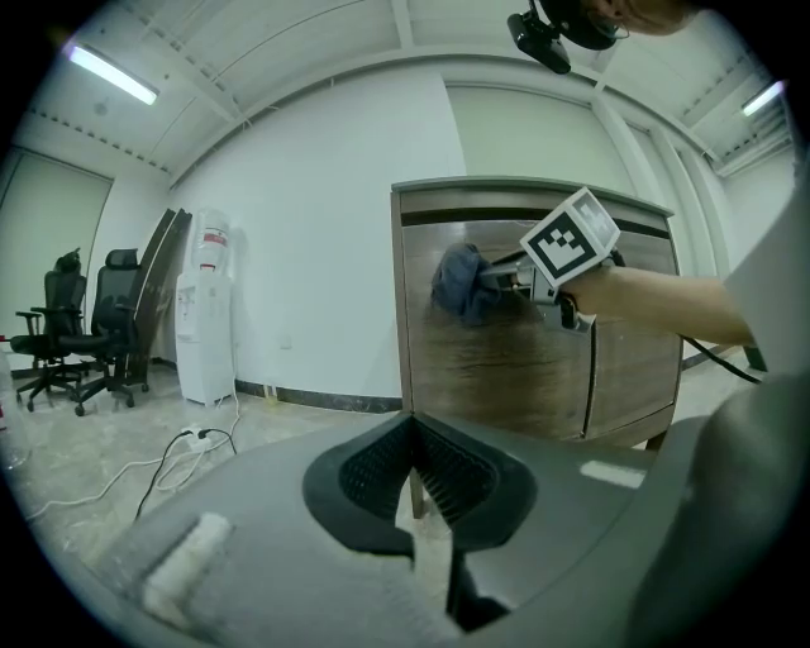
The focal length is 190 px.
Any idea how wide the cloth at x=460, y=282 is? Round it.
approximately 4 in
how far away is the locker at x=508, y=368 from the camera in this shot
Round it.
approximately 12 in
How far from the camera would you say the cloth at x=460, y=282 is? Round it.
approximately 11 in
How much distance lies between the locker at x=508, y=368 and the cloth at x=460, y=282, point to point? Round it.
approximately 7 in
